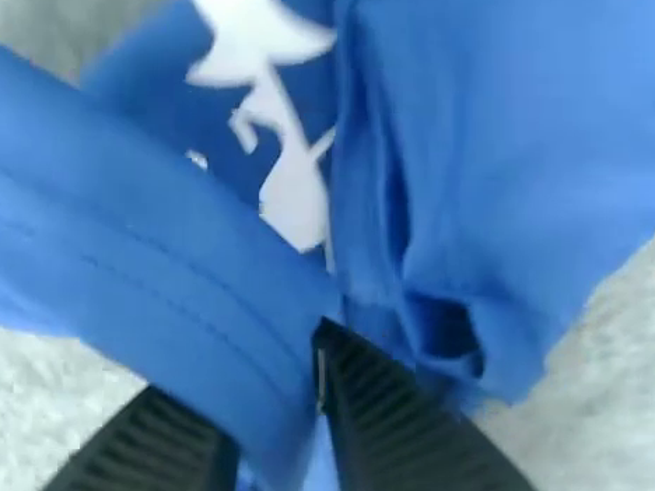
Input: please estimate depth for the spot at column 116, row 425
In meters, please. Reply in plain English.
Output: The spot at column 116, row 425 sits 0.096 m from the camera.
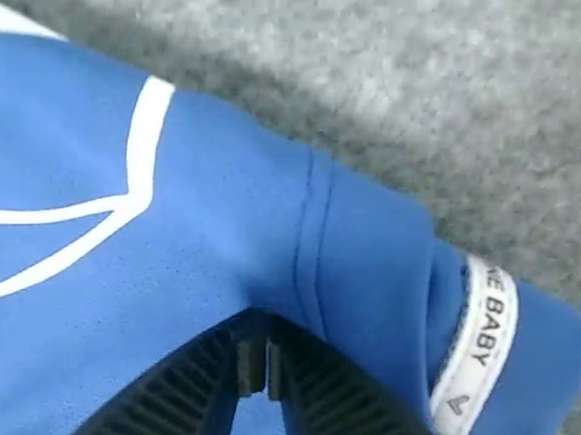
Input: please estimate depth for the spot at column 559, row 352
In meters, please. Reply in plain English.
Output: The spot at column 559, row 352 sits 0.106 m from the camera.
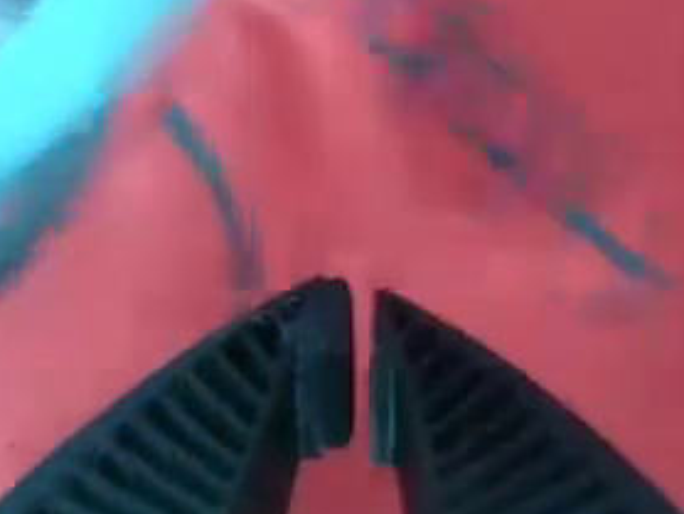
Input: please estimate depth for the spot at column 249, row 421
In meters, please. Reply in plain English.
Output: The spot at column 249, row 421 sits 0.112 m from the camera.
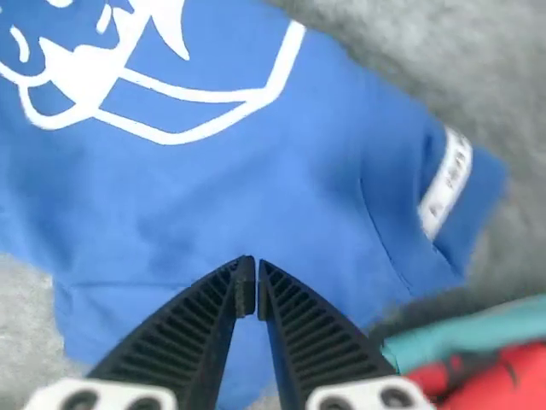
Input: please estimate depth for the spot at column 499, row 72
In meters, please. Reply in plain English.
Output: The spot at column 499, row 72 sits 0.154 m from the camera.
